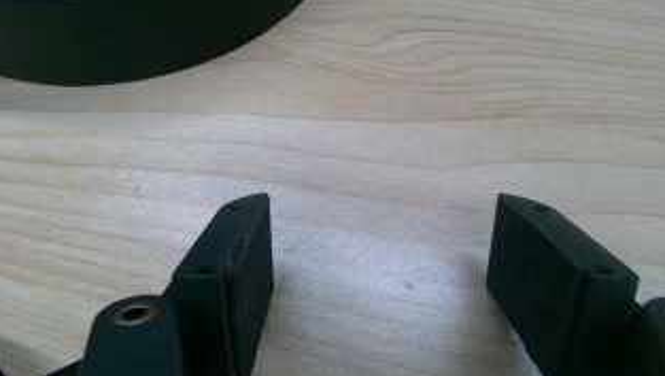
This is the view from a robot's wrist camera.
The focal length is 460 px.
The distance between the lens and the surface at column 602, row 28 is 15.5 centimetres.
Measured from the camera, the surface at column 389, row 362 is 10.0 centimetres away.
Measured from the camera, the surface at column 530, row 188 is 12.3 centimetres away.
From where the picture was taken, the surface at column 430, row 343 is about 10.2 centimetres away.
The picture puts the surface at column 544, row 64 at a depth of 14.7 centimetres.
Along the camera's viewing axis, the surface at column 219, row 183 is 12.5 centimetres out.
